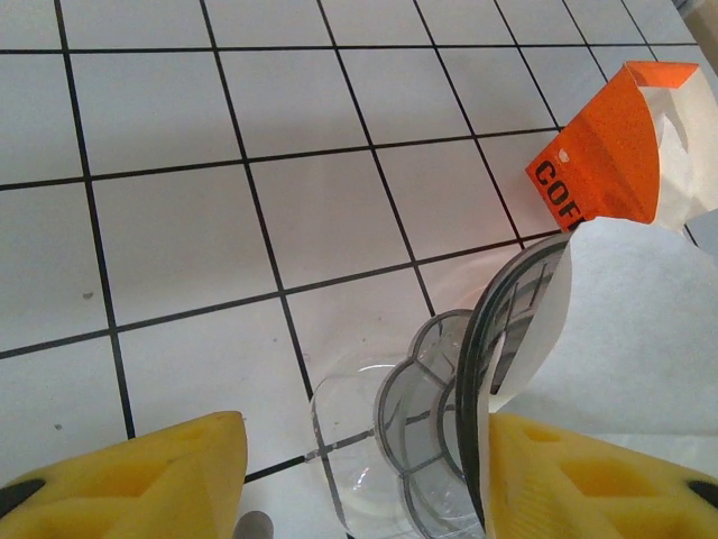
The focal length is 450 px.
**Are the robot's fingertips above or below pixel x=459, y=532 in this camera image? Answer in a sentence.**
The robot's fingertips appear above pixel x=459, y=532 in the camera image.

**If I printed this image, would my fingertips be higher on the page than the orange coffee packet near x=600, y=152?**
No.

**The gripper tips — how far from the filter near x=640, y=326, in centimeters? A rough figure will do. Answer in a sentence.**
The separation between the fingertips and the filter near x=640, y=326 measures 9 cm.

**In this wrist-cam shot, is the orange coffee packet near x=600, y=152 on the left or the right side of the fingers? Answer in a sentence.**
Aligning the TCP with the orange coffee packet near x=600, y=152 requires a shift to the right.

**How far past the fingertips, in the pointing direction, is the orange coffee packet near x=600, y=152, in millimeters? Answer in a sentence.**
In the gripper's forward direction, the gap from the tips to the orange coffee packet near x=600, y=152 measures 248 mm.

